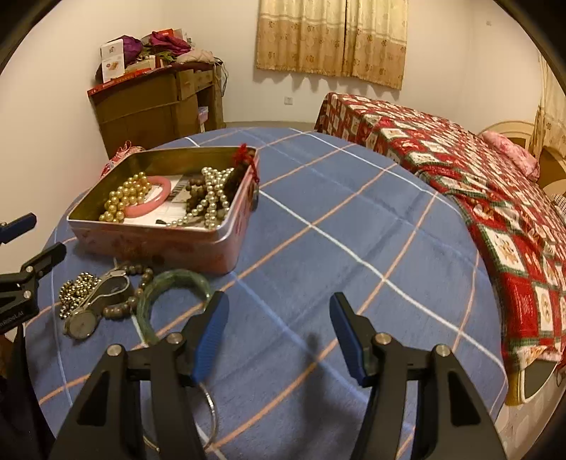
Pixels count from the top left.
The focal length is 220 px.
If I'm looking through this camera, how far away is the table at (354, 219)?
0.228 meters
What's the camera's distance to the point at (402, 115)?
0.824 meters
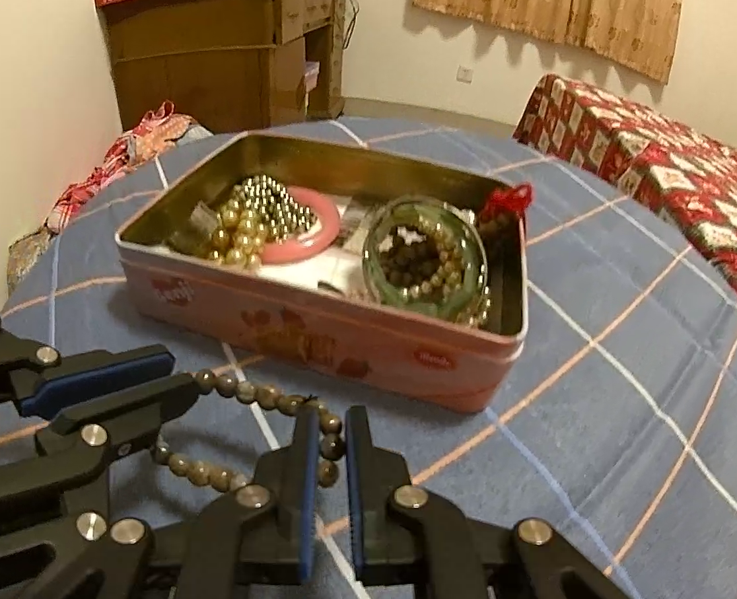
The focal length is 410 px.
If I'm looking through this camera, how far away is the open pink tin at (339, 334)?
0.168 meters
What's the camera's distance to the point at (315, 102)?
1.879 meters
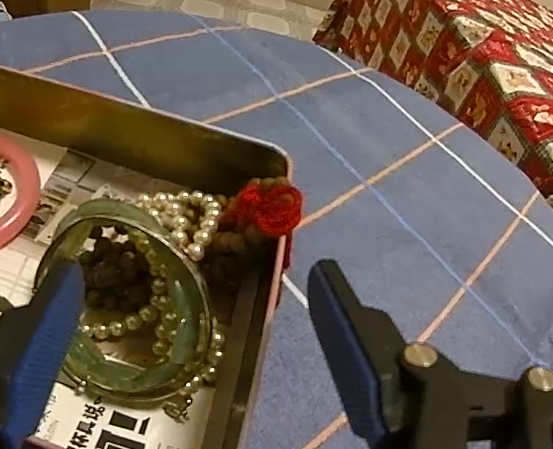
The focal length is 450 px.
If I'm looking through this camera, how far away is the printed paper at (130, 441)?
0.141 meters
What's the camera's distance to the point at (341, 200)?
0.267 meters
